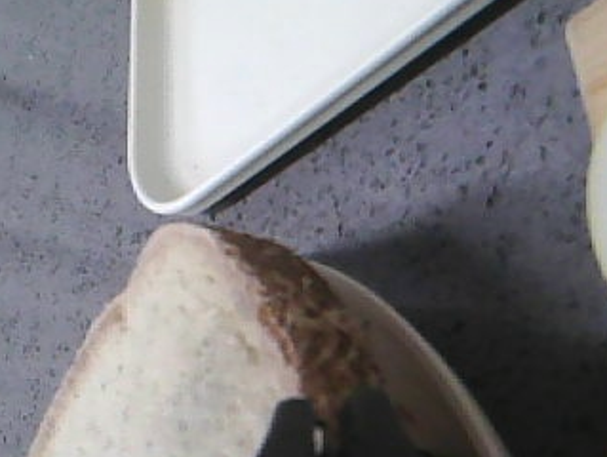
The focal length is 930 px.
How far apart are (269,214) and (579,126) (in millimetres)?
100

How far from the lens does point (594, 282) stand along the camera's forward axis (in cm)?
17.4

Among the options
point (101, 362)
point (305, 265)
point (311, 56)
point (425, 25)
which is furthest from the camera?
point (311, 56)

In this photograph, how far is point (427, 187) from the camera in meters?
0.215

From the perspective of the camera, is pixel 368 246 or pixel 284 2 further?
pixel 284 2

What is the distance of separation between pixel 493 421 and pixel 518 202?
45 millimetres

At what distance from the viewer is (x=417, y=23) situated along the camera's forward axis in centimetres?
21.0

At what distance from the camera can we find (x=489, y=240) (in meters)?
0.196

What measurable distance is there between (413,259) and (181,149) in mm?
113

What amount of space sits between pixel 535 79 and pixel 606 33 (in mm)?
33

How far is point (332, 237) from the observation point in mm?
237

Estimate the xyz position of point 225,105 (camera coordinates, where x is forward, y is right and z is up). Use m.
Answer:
(0.291, -0.024, 0.038)

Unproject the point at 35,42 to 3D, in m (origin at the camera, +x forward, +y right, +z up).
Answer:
(0.455, -0.129, 0.090)

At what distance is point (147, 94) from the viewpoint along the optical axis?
31.5 centimetres

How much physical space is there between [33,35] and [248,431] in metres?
0.361

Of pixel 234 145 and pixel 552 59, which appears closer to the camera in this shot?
pixel 552 59

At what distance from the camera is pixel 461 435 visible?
15.2cm

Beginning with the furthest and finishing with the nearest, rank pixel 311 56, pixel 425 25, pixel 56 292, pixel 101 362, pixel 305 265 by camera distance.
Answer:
pixel 56 292 > pixel 311 56 > pixel 425 25 > pixel 101 362 > pixel 305 265

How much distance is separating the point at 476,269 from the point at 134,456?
7.9 centimetres

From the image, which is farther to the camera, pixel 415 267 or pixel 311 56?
pixel 311 56

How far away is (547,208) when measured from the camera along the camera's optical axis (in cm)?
18.7

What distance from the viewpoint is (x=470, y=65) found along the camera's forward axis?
21.4 centimetres

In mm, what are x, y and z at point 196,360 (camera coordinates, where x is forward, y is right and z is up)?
(158, -18, -22)
